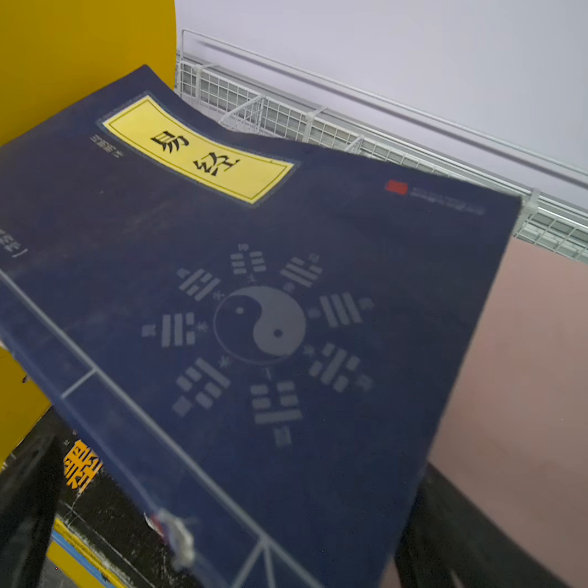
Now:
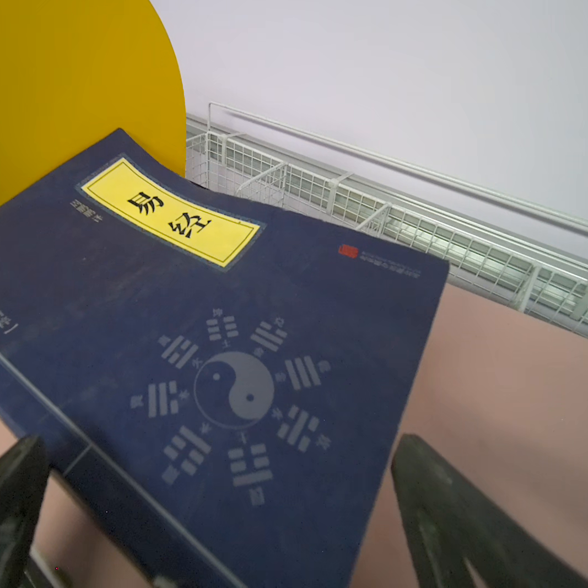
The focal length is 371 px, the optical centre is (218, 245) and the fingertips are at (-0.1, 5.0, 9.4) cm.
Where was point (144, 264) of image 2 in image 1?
[166, 199]
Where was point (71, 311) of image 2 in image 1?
[85, 240]
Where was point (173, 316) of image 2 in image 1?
[194, 250]
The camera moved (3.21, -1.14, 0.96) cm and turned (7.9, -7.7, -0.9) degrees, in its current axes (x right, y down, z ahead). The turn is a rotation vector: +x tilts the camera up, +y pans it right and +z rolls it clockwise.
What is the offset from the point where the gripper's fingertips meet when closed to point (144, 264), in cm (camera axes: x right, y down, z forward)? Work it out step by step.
Match in image 1: (166, 199)
Lens distortion: small
Without the rotation = (166, 199) rotated by (-7.9, 7.7, 0.9) degrees = (217, 250)
Parallax in x = 217 − 144 = 73 px
Pixels from centre = 217 − 218 = -1 px
Depth = (focal length × move right − pixels from centre × move ahead) ÷ parallax = (371 × 3.21 − (-1) × 0.96) ÷ 73 = (1190.91 − (-0.96)) ÷ 73 = 1191.87 ÷ 73 = 16.3 cm
Right of the camera = (x − centre x) × depth ÷ focal length = (144 − 218) × 16.3 ÷ 371 = -3.3 cm
Down from the camera = (y − centre y) × depth ÷ focal length = (264 − 245) × 16.3 ÷ 371 = 0.8 cm
From the fingertips = (right, down, depth) − fingertips = (-3.3, 0.8, 16.3) − (-0.1, 5.0, 9.4) = (-3.2, -4.2, 6.9) cm
Would closing now pinch that exact spot? no
